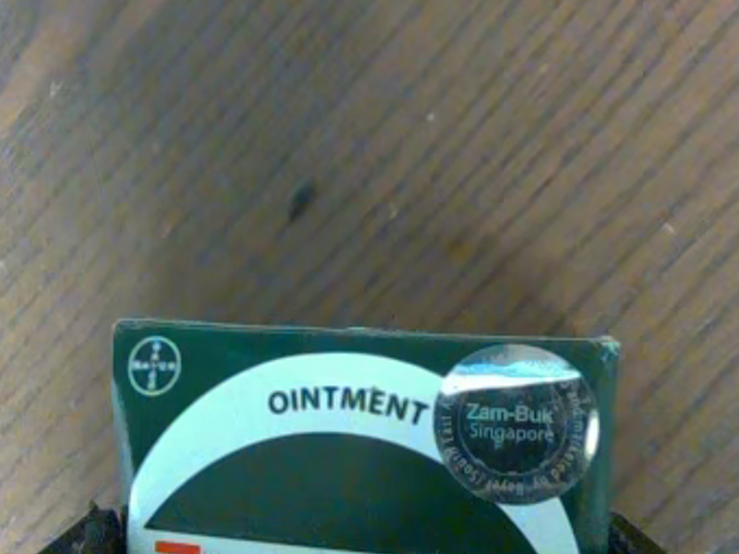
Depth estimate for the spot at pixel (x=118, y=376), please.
8.7 cm
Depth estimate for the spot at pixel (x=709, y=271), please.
10.1 cm
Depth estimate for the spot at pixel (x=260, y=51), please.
12.0 cm
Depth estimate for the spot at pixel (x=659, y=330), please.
10.1 cm
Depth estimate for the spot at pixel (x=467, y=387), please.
7.9 cm
